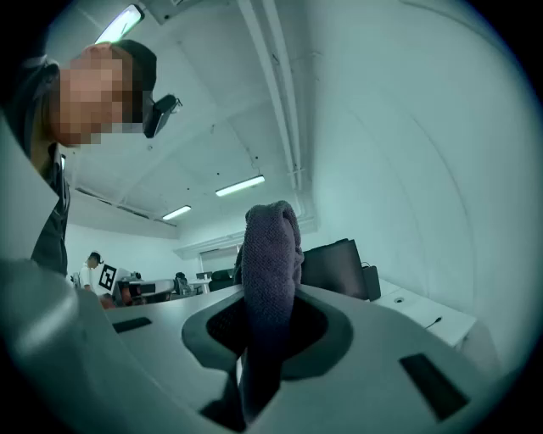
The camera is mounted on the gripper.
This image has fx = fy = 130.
| measured depth of the surface at (356, 208) | 1.20 meters |
| depth of the surface at (300, 184) | 3.10 meters |
| the surface at (183, 270) or the surface at (344, 186) in front | The surface at (344, 186) |
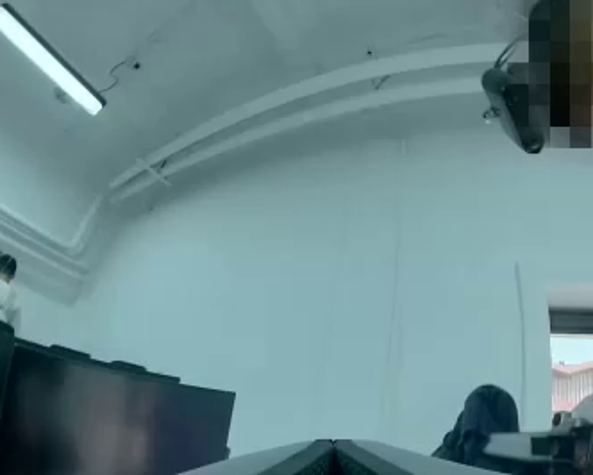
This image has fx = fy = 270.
| measured depth of the surface at (349, 295) | 1.15 meters |
| depth of the surface at (495, 134) | 1.33 meters |
| the surface at (393, 474) or the surface at (418, 365) in front | The surface at (393, 474) |
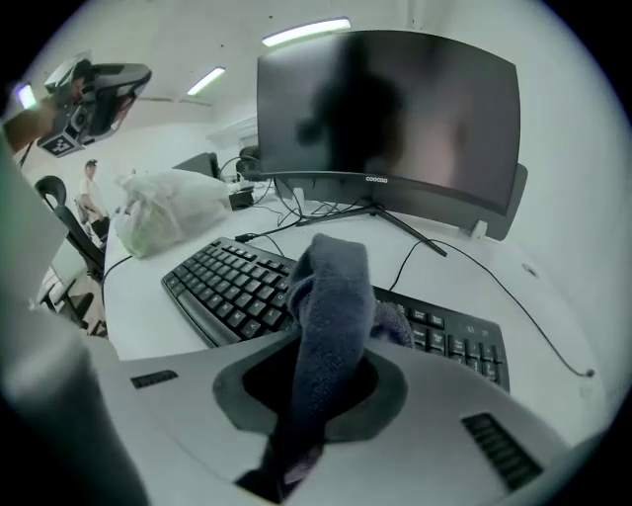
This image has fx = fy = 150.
| measured depth of the surface at (425, 289) | 0.17 meters |
| depth of the surface at (318, 358) | 0.07 meters |
| the surface at (234, 149) or the surface at (198, 194) in front | The surface at (198, 194) |
